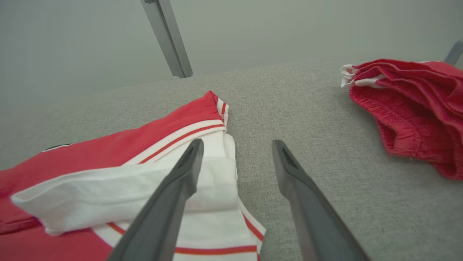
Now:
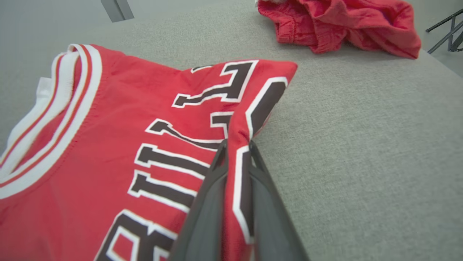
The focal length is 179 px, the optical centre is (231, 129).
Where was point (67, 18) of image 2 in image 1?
[130, 63]
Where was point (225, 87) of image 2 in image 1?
out of view
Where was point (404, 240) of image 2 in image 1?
out of view
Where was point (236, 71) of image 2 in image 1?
out of view
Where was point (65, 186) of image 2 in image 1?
out of view
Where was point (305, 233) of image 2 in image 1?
out of view
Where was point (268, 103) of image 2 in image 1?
moved
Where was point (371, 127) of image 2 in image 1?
out of view
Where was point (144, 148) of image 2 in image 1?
out of view
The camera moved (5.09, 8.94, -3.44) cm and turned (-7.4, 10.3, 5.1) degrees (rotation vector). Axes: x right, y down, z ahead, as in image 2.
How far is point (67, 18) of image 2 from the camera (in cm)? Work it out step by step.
In image 1: (130, 63)
Lens distortion: too large to triangulate
Estimated depth ≈ 53.5 cm
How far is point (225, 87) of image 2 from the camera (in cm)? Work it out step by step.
In image 1: out of view, so can't triangulate
Estimated depth ≈ 10.6 cm
